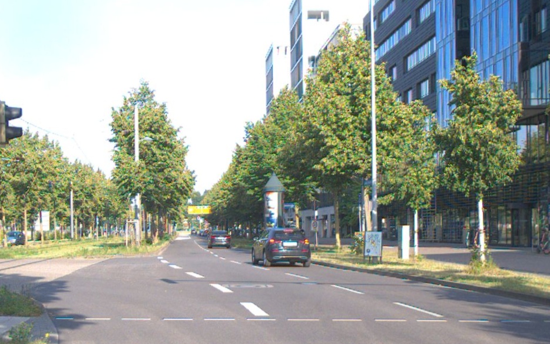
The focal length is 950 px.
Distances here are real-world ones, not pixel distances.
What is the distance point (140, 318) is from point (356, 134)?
30.8 meters

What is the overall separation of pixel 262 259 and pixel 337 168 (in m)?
8.90

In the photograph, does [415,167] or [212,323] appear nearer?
[212,323]

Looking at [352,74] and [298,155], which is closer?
[352,74]

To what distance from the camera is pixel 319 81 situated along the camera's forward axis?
46.2 m

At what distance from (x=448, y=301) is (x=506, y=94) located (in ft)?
35.9

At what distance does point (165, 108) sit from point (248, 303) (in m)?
47.5

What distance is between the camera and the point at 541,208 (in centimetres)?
5811

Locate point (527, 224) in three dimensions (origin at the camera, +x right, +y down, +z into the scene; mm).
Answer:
(16170, 3260, 62297)

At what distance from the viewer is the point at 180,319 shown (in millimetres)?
15535

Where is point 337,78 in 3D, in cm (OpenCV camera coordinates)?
(291, -420, 4534)

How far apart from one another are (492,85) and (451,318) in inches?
567

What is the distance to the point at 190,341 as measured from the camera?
12.7 meters

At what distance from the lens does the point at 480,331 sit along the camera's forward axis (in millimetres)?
14082

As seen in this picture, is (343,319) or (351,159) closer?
(343,319)

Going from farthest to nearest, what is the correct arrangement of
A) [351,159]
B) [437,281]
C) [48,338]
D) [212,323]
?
1. [351,159]
2. [437,281]
3. [212,323]
4. [48,338]

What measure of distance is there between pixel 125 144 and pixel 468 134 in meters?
39.0

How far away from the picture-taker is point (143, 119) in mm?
63838

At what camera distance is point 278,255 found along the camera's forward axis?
35.5 meters

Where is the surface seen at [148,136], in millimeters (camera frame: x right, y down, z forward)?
(-8566, -2258, 63841)

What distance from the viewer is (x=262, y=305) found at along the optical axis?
18446 millimetres

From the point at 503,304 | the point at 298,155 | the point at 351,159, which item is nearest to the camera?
the point at 503,304

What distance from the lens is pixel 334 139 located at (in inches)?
1756
